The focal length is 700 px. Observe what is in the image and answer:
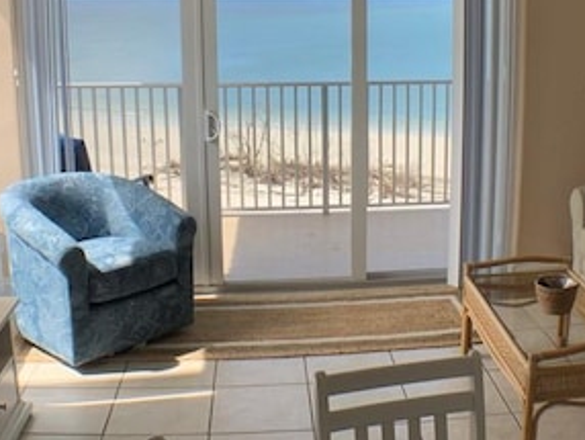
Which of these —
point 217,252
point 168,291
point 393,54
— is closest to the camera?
point 168,291

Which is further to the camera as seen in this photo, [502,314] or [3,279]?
[3,279]

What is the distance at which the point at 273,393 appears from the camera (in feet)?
10.4

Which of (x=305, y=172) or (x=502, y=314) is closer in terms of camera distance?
(x=502, y=314)

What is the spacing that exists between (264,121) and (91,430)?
2.61 meters

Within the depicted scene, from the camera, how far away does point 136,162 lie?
5151 mm

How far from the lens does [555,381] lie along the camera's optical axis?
2.39 m

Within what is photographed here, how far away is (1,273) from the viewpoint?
12.8 feet

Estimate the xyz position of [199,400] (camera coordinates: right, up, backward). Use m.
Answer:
(-0.37, -0.74, -3.16)

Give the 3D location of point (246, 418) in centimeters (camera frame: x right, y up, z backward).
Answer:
(-17, -78, -301)

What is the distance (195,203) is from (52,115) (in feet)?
2.92

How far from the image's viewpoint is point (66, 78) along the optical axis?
3.91 m

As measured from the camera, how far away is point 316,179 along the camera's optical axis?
5.42 m

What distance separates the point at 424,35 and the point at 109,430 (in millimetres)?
3504

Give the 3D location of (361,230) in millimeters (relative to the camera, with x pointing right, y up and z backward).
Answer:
(417, -52, -4182)

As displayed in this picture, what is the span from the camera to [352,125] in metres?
3.95

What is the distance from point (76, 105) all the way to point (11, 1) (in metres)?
0.98

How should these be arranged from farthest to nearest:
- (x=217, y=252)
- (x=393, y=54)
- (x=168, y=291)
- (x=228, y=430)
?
(x=393, y=54), (x=217, y=252), (x=168, y=291), (x=228, y=430)

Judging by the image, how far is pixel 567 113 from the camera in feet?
12.7

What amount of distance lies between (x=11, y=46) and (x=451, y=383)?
9.29 feet

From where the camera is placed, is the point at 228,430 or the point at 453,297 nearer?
the point at 228,430

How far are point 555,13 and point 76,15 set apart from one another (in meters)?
2.77

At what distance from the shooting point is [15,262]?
3488 mm
